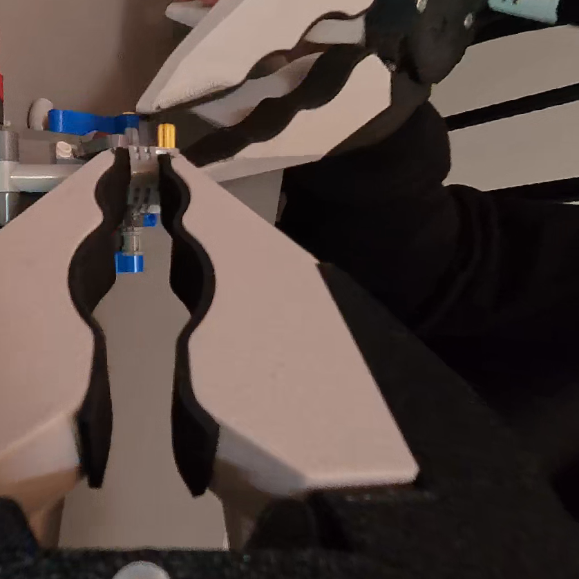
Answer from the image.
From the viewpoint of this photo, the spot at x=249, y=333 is 8.6 cm away.
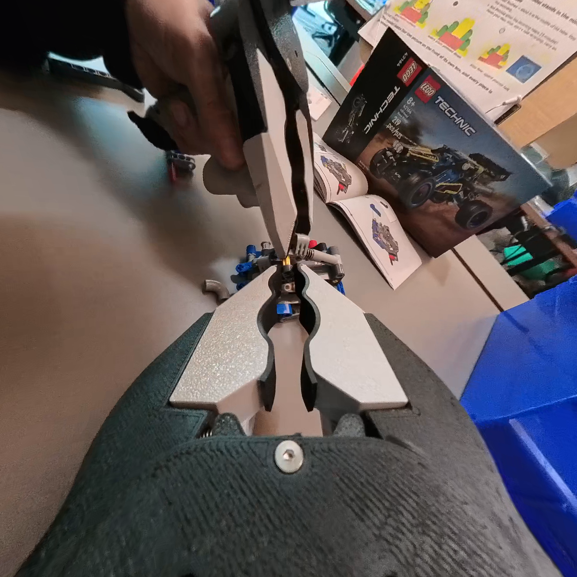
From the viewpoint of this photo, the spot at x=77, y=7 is 14.7 cm away.
